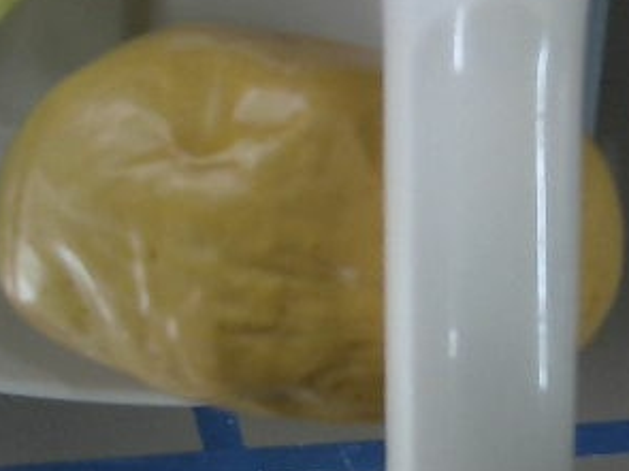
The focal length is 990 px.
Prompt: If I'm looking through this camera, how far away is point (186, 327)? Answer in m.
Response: Point (186, 327) sits about 0.154 metres away.

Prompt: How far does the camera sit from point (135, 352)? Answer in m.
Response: 0.160 metres, roughly.

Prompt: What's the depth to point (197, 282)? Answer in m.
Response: Depth: 0.151 metres.

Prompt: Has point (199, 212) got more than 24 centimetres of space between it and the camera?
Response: No.

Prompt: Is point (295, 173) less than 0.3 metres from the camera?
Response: Yes.

